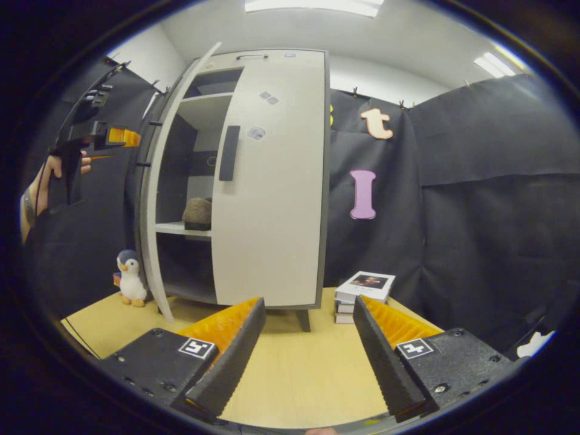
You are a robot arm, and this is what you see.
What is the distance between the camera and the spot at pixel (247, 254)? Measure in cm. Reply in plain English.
Somewhere near 42.4 cm.
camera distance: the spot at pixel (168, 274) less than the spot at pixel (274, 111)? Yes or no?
No.
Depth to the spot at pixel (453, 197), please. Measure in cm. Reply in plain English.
The camera is 76.0 cm from the spot at pixel (453, 197).
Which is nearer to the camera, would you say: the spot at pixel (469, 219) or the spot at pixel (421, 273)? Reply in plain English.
The spot at pixel (469, 219) is the nearer one.
